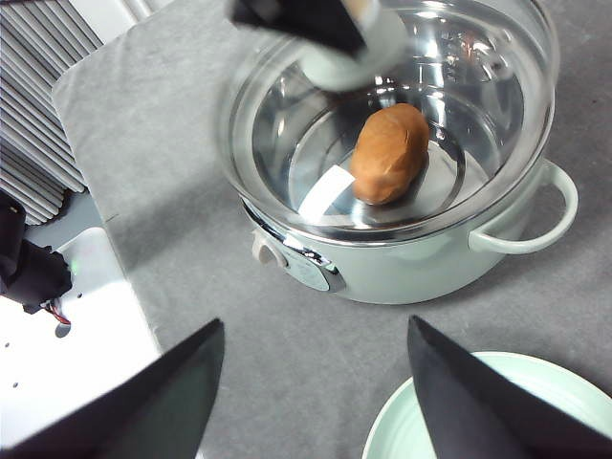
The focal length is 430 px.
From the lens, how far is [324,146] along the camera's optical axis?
0.436m

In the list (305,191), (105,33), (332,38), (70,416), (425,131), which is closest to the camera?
(70,416)

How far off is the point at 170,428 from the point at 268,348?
32.0 centimetres

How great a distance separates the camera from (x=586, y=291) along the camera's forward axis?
13.94 inches

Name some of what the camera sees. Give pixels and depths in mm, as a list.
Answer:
- green plate [564,373]: 308 mm
- orange-brown potato [389,154]: 340 mm

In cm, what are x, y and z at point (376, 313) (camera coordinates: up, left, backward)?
(-7.6, -5.6, -38.9)

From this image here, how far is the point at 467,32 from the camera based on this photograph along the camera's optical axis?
0.345 m

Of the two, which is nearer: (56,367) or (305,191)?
(305,191)

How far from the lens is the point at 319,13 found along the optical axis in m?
0.276

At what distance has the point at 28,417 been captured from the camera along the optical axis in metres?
0.430

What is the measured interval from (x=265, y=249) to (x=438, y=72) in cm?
22.0

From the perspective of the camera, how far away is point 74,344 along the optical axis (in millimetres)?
455

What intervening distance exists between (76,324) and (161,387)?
447 millimetres

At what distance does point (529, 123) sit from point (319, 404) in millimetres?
270

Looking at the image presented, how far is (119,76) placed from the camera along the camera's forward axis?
2.126 ft

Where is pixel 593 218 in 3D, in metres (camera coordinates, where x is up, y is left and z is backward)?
(0.009, -0.244, -0.380)

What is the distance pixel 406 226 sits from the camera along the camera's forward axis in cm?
27.2

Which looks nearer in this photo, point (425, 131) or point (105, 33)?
point (425, 131)
